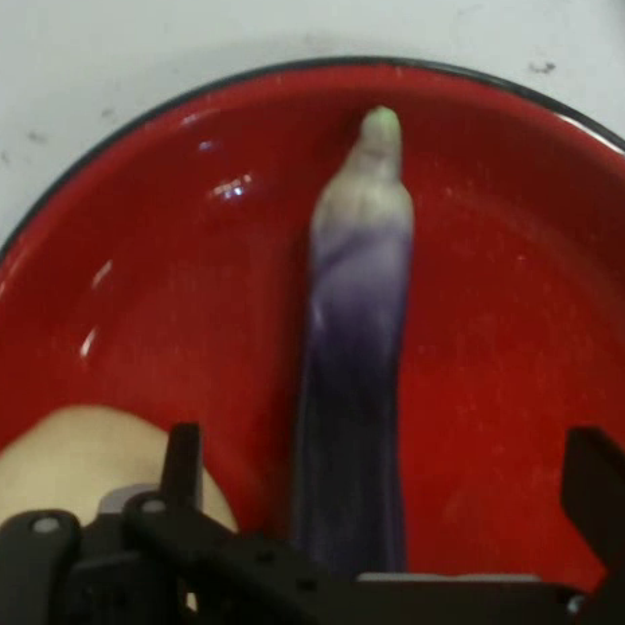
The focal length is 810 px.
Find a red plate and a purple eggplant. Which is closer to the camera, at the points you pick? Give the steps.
Red plate: at (144, 292), depth ~ 27.5 cm
Purple eggplant: at (347, 503), depth ~ 24.5 cm
Depths: 24.5 < 27.5
Closer to the camera: purple eggplant
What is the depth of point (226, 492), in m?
0.270
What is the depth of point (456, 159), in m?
0.252
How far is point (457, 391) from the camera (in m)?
0.257
